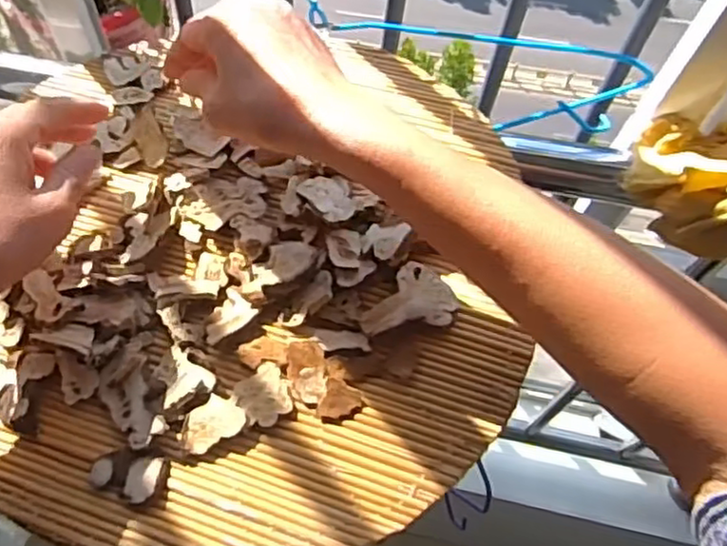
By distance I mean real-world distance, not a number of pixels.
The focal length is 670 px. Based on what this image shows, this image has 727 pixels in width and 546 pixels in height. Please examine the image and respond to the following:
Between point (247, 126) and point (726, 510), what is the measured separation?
25.2cm

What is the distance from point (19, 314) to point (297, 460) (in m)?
0.178

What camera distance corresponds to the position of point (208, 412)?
1.093 ft

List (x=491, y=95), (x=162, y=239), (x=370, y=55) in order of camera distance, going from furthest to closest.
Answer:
(x=491, y=95) → (x=370, y=55) → (x=162, y=239)

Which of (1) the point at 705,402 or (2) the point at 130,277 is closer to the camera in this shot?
(1) the point at 705,402

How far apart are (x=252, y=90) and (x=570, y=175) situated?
0.871 feet

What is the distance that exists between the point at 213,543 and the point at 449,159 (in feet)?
0.681

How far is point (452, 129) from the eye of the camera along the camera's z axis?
456 millimetres

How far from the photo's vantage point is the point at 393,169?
0.296m

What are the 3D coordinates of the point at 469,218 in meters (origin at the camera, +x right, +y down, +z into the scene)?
(0.044, -0.023, 0.293)

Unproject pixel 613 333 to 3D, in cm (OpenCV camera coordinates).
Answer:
(9.8, 2.4, 28.2)

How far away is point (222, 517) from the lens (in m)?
0.317

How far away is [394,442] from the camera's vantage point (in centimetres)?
34.2

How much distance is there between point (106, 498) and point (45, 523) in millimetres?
31

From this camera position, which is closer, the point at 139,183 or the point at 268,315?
the point at 268,315

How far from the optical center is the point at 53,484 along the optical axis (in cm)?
31.9

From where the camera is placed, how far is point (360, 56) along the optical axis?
485 millimetres

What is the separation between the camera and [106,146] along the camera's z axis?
431mm

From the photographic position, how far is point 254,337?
14.26 inches

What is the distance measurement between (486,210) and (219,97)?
5.62 inches

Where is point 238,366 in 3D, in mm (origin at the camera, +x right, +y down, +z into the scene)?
(-68, 50, 356)

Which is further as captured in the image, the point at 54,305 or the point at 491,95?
the point at 491,95

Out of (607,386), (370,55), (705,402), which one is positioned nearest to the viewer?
(705,402)
